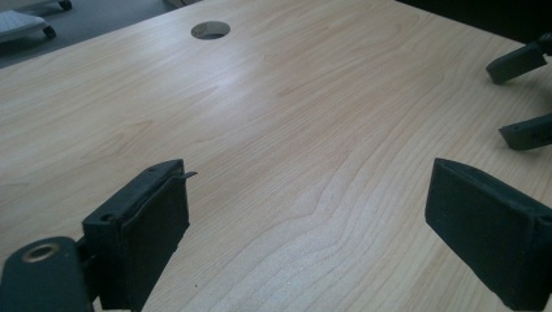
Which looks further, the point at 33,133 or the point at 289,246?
the point at 33,133

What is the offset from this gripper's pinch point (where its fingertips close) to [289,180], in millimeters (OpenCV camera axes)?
(0, 12, 97)

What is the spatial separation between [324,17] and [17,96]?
0.358 meters

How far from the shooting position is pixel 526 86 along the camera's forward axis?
0.284m

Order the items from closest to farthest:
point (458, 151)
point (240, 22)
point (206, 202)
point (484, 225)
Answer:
1. point (484, 225)
2. point (206, 202)
3. point (458, 151)
4. point (240, 22)

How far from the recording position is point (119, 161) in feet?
0.722

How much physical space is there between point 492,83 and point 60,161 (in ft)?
1.328

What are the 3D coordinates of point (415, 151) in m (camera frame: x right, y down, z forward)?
(0.113, -0.003, 0.227)

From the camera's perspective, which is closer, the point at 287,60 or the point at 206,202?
the point at 206,202

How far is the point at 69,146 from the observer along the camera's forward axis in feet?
0.756

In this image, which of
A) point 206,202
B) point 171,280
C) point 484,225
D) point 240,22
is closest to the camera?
point 484,225

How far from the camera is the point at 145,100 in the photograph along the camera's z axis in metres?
0.268

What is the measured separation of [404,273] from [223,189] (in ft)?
0.423

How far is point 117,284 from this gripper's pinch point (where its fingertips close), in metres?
0.072

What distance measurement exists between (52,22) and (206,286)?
204.7cm

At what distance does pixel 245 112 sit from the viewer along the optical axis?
25.7 centimetres

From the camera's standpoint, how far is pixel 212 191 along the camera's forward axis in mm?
203

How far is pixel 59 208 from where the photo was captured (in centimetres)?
19.4

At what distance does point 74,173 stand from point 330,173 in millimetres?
194

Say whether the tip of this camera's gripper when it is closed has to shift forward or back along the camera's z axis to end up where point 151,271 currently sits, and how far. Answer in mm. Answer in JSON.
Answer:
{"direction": "back", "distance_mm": 42}

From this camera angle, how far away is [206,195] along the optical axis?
0.201 meters

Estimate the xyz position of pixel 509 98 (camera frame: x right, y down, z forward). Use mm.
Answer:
(227, -56, 272)

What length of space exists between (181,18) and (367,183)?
0.329 m

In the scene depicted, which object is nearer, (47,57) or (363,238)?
(363,238)

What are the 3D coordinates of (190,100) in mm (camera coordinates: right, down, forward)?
(-81, -52, 268)

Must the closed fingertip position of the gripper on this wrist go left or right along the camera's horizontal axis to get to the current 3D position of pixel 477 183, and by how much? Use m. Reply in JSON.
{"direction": "right", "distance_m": 0.042}

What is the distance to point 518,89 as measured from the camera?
0.281 m
